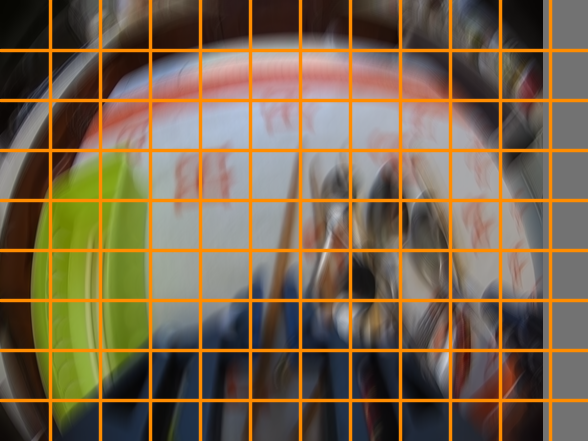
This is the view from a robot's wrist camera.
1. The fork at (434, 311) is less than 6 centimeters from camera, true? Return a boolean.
false
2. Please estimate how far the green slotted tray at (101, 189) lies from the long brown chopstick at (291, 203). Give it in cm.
approximately 15.6 centimeters
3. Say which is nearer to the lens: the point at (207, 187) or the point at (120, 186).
the point at (120, 186)
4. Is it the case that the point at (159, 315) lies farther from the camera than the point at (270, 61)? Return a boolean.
false
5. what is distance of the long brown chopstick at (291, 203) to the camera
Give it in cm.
approximately 14.8 centimeters
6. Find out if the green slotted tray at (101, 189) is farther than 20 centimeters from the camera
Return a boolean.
false
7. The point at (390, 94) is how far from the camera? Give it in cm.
approximately 20.2 centimeters
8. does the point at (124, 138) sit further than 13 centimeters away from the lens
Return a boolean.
true
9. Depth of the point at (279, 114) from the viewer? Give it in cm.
approximately 18.1 centimeters
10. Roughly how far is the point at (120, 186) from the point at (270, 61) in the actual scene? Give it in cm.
approximately 26.9 centimeters
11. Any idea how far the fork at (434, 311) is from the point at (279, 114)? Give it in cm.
approximately 22.1 centimeters
